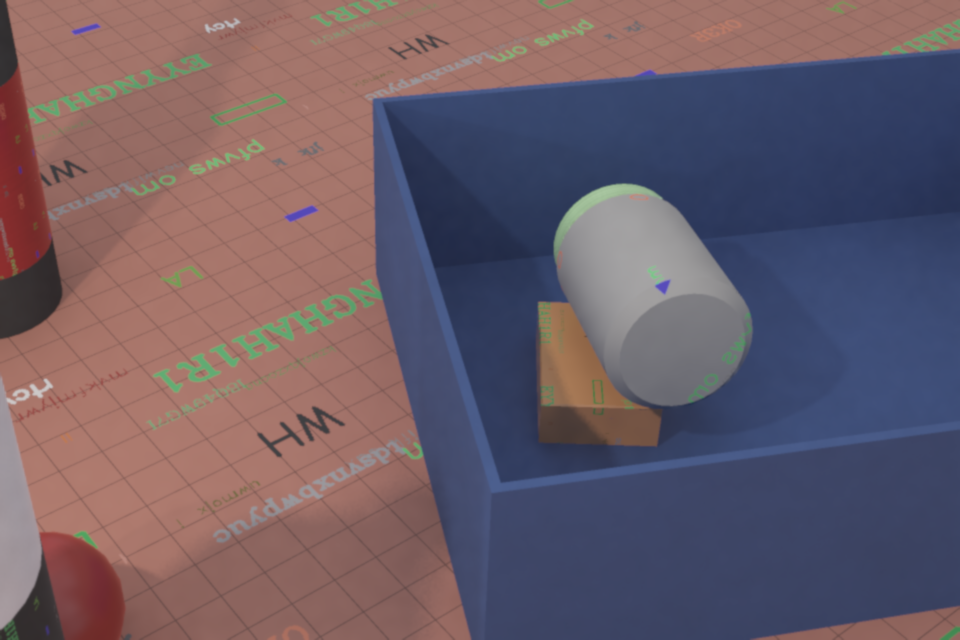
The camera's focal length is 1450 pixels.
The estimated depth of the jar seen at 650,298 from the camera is 67.7 cm.
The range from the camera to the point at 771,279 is 86.8 cm.
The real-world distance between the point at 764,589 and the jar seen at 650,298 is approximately 14.2 cm.
